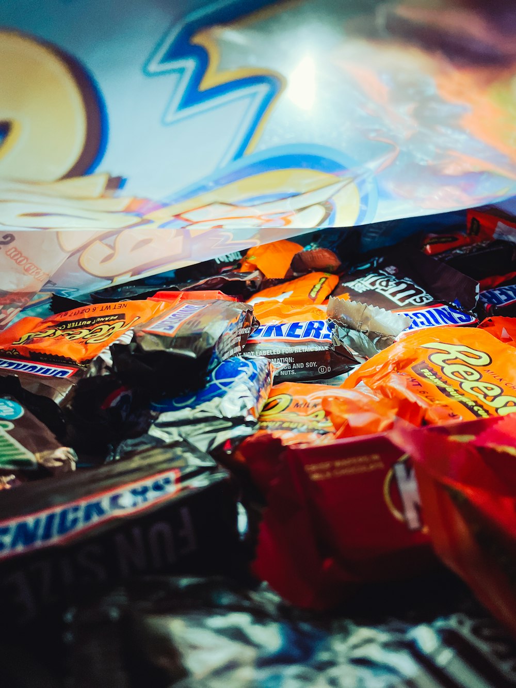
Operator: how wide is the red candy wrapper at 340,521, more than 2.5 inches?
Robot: No
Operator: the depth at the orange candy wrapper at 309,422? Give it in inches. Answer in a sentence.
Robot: Its depth is about 8.0 inches.
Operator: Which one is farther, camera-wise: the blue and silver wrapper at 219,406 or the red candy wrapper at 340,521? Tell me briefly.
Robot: The blue and silver wrapper, I'd say.
